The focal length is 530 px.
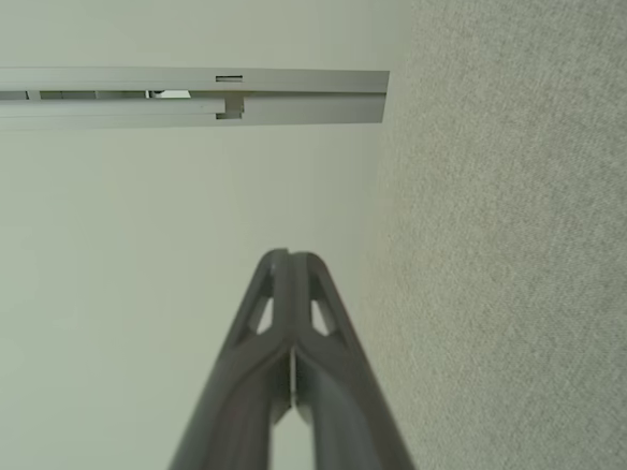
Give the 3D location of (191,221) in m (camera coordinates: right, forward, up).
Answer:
(-0.138, 0.588, 0.015)

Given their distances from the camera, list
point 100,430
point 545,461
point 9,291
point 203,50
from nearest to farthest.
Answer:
point 545,461 → point 203,50 → point 9,291 → point 100,430

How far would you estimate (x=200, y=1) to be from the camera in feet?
1.536

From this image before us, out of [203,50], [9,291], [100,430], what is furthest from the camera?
[100,430]

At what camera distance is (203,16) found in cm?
47.5

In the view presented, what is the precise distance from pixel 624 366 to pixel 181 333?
0.566 m

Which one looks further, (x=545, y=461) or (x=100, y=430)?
(x=100, y=430)

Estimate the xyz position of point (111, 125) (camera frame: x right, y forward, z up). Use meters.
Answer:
(-0.200, 0.505, 0.109)

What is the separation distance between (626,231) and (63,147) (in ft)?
1.632

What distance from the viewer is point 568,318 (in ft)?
0.718

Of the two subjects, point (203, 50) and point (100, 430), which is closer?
point (203, 50)

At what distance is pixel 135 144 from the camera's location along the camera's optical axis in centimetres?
52.7

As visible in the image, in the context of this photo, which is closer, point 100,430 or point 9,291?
point 9,291

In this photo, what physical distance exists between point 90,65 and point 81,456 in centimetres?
60.8

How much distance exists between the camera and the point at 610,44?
187 mm

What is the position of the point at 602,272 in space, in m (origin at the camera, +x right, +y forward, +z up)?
(0.103, 0.197, -0.013)

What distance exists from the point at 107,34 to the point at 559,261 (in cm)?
42.8

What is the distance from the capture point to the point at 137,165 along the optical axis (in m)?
0.541

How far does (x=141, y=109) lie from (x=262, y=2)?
154 mm

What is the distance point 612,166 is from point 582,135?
0.019 meters

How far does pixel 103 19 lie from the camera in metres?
0.463

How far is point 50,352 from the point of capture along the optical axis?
26.25 inches

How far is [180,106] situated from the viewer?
50.8 cm
